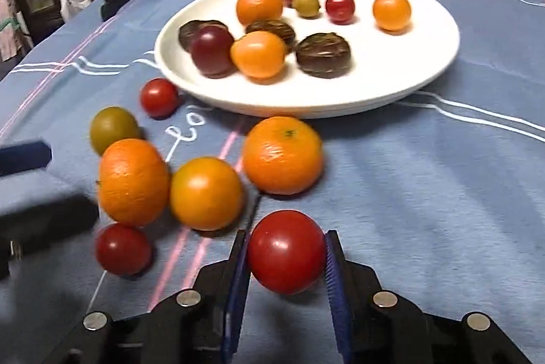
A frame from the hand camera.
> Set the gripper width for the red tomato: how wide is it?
About 2.7 centimetres.
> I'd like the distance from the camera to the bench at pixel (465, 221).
About 14.5 centimetres.
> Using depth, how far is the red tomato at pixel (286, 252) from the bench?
About 10.3 centimetres.
